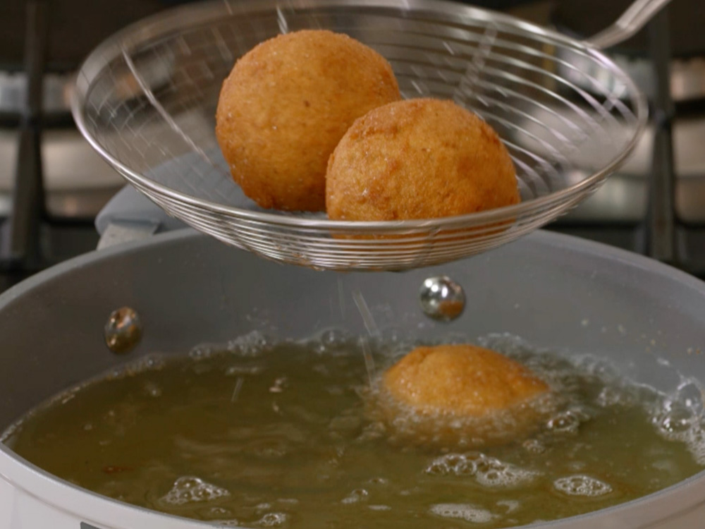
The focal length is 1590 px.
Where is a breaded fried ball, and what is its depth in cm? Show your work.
Pixel: (419, 165)
Edge pixels: (327, 172), (510, 158)
Size in pixels = √((510 - 327)² + (172 - 158)²) = 184 px
Real size ≈ 5.1 cm
Depth = focal length × real size / size in pixels = 1590 × 5.1 / 184 = 44.1 cm
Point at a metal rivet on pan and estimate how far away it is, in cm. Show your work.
Pixel: (123, 330)
Edge pixels: (118, 352), (128, 307)
Size in pixels = √((128 - 118)² + (352 - 307)²) = 46 px
Real size ≈ 1.6 cm
Depth = focal length × real size / size in pixels = 1590 × 1.6 / 46 = 55.3 cm
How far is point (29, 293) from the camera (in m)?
0.503
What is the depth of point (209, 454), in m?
0.487
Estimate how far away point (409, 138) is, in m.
0.442
